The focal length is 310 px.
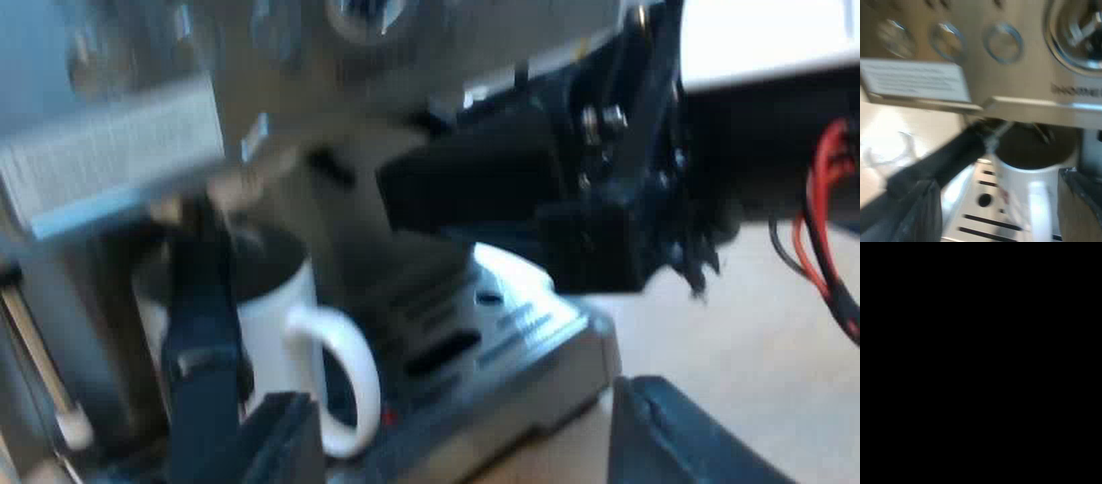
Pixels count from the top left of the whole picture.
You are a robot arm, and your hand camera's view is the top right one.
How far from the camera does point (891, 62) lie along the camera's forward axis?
0.617 feet

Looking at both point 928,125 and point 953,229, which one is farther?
point 928,125

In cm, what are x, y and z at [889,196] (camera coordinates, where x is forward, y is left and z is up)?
(19.9, 5.8, -4.8)

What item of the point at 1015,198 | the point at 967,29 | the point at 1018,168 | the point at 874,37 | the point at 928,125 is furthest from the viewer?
the point at 928,125

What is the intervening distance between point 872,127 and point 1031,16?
1.615ft

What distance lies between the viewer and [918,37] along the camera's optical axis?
168 millimetres

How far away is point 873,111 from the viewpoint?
24.22 inches

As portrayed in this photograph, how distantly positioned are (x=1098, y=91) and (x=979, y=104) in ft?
0.228

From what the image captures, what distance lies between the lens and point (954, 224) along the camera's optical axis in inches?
13.16

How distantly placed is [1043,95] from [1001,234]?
7.85 inches

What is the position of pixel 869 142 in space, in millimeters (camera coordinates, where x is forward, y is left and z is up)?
(546, 192, -37)

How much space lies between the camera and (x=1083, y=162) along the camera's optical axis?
33.3 centimetres

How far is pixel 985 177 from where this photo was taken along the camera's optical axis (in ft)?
1.234

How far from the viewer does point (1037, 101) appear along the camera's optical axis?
171 mm

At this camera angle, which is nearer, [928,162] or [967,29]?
[967,29]

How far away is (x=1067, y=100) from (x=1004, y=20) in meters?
0.054

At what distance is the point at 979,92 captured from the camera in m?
0.181
